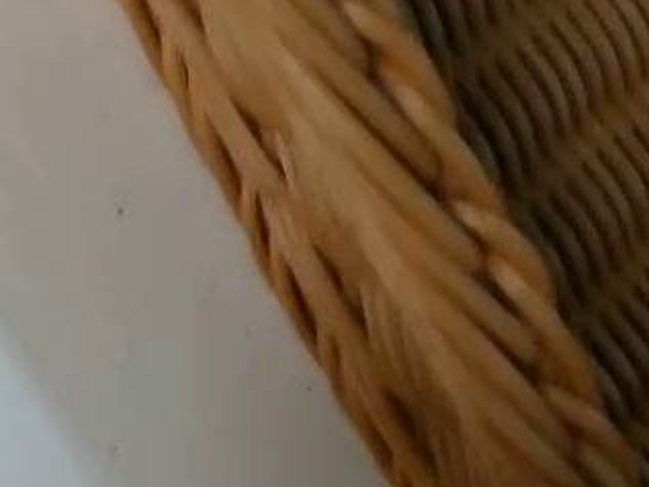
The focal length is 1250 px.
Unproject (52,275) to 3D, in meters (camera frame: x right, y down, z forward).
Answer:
(-0.039, 0.005, 0.180)

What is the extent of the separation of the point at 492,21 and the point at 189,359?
0.08 meters

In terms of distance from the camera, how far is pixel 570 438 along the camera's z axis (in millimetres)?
145

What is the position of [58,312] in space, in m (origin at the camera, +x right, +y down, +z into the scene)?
(-0.038, 0.010, 0.179)

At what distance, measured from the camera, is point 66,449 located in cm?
17.6

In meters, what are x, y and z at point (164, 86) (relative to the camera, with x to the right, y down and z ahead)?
(-0.024, -0.024, 0.192)

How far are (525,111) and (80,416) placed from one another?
3.64 inches

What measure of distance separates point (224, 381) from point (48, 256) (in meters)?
0.03

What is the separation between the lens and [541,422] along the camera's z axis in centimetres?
14.3

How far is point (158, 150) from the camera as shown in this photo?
19.4 centimetres

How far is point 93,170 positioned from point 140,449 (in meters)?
0.04

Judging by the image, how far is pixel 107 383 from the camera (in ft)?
0.60

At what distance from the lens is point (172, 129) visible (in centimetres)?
19.6

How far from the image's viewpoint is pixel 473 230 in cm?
13.9

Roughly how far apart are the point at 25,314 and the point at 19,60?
1.44 inches

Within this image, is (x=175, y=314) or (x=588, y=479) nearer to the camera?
(x=588, y=479)

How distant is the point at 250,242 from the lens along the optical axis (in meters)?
0.19

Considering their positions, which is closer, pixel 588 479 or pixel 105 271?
pixel 588 479

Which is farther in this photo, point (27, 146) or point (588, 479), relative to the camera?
point (27, 146)

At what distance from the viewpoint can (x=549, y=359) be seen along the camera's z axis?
0.14 m
